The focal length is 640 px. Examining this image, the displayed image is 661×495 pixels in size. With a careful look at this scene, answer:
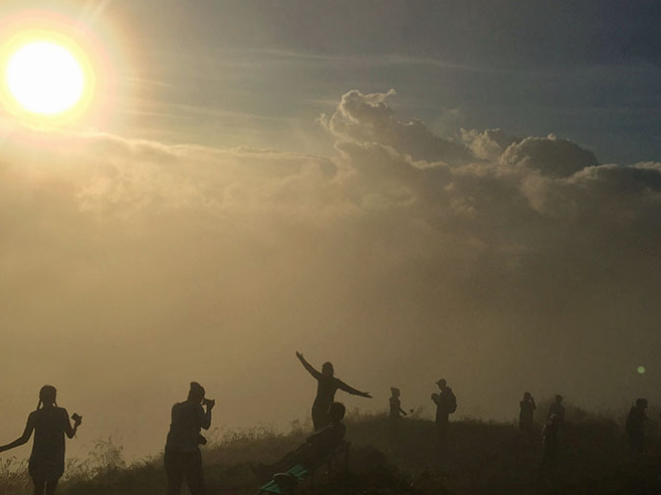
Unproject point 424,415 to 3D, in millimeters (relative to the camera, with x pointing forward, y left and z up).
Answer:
(37187, -5451, -9730)

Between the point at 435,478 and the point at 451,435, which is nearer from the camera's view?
the point at 435,478

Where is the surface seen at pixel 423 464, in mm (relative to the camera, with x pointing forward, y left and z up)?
(19067, -2761, -6437)

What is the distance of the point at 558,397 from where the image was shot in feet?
67.2

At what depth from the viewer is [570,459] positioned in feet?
63.9

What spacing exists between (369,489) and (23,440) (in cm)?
570

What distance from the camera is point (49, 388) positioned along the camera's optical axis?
9.88 m

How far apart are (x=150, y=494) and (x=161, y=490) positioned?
0.86ft

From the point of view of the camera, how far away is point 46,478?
33.0 ft

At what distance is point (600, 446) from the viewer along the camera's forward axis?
69.8 ft

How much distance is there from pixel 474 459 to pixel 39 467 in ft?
43.0

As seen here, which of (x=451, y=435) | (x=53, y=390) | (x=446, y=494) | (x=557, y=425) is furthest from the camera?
(x=451, y=435)

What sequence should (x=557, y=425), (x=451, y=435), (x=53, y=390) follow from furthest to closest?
(x=451, y=435) → (x=557, y=425) → (x=53, y=390)

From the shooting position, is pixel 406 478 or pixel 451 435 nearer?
pixel 406 478

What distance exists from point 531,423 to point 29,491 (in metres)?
16.7

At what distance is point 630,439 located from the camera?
2022 centimetres

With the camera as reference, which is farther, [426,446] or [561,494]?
[426,446]

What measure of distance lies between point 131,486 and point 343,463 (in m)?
5.72

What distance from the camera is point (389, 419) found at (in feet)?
76.2

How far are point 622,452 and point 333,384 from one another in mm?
12283

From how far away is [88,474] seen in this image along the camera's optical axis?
16.7 m

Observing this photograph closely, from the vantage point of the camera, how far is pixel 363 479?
11.9 meters

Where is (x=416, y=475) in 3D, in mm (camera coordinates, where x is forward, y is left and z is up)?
(17825, -2385, -6319)
